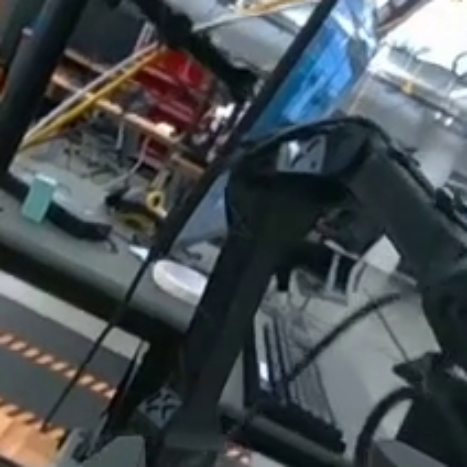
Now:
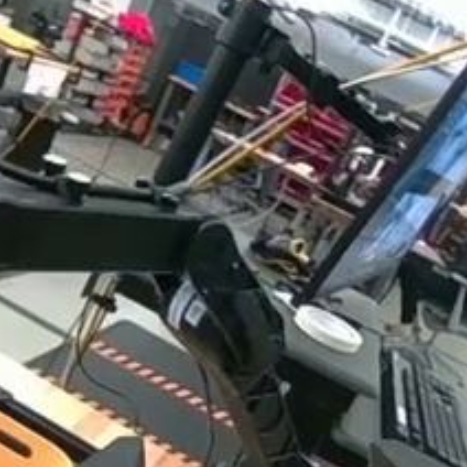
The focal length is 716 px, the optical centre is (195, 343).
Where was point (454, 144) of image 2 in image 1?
[309, 91]
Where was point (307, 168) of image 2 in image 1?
[168, 128]
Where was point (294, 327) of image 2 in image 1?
[148, 280]
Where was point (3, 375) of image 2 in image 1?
out of view
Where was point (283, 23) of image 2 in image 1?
out of view
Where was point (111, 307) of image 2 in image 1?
out of view
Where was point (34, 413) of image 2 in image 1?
out of view
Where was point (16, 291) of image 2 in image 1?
out of view
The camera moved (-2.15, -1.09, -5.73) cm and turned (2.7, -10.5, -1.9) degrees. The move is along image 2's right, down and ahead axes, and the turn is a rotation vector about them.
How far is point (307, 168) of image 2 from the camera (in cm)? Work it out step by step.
Same point in image 1: (168, 128)
Lens distortion: small
Without the rotation = (168, 128) rotated by (-2.7, 10.5, 1.9) degrees = (306, 164)
Parallax in y = 164 - 168 = -4 px, too small to triangulate
Depth ≈ 457.7 cm
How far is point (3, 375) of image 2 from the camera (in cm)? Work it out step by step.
Same point in image 1: out of view, so can't triangulate
Depth ≈ 87.8 cm
